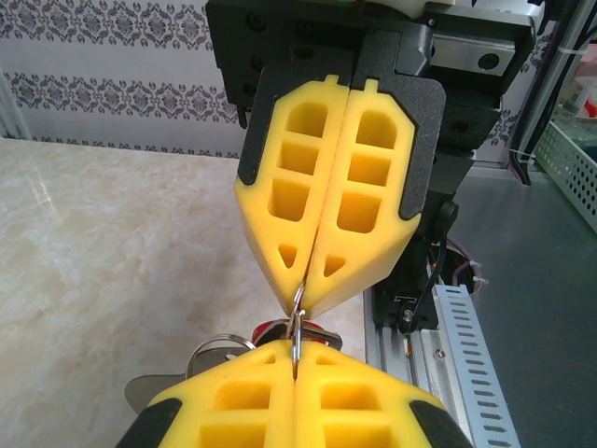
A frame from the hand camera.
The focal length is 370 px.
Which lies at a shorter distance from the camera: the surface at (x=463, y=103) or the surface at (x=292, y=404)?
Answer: surface at (x=292, y=404)
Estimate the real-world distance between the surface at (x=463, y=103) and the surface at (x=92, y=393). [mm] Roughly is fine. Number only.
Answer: 378
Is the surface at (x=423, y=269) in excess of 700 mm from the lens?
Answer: no
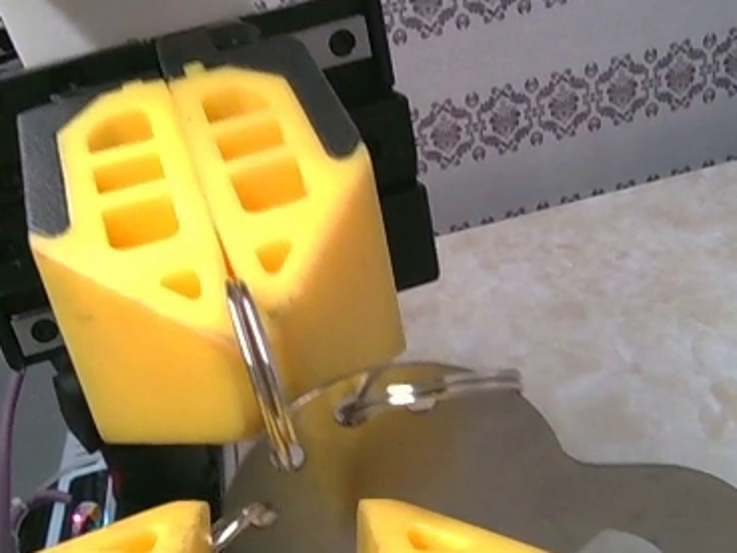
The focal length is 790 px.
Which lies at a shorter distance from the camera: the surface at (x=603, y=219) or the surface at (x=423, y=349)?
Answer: surface at (x=423, y=349)
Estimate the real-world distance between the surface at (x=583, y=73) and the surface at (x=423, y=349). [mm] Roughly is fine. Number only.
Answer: 350
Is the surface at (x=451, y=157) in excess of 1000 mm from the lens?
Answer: no
